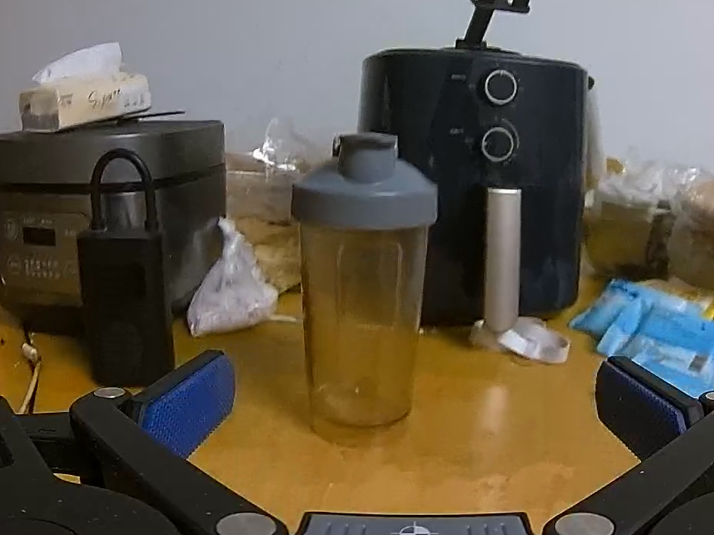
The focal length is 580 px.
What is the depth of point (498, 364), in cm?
53.2
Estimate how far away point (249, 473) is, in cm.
33.9
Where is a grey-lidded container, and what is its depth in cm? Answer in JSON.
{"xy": [365, 209], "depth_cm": 33.9}
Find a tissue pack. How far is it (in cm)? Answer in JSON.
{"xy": [70, 101], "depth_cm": 47.4}
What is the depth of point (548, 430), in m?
0.409
